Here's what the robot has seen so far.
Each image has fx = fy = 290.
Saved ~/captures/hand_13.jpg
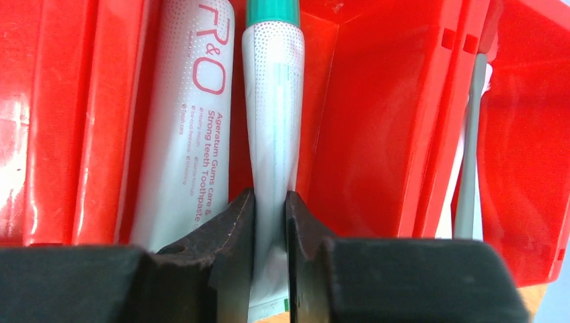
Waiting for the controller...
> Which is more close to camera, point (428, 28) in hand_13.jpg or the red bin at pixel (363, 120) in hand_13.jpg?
Point (428, 28) in hand_13.jpg
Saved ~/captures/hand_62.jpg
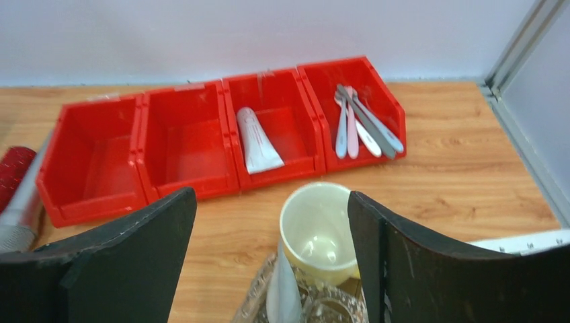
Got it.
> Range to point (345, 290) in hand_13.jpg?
About 0.031 metres
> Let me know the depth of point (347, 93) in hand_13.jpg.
About 0.160 metres
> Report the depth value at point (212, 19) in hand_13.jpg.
About 0.114 metres
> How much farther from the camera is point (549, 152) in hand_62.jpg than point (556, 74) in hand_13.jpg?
0.297 metres
